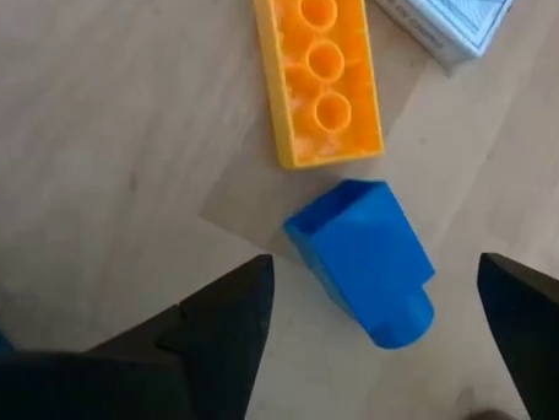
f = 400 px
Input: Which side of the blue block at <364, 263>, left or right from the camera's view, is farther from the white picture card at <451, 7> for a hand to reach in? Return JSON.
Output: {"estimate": "left"}
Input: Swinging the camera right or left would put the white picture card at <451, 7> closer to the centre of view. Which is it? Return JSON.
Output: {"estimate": "right"}
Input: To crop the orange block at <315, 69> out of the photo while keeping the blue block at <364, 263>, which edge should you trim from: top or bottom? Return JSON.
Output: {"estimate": "top"}
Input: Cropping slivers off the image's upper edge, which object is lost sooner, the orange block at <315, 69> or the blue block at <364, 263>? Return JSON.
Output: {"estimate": "the orange block"}
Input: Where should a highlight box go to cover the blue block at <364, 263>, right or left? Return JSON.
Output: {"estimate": "right"}
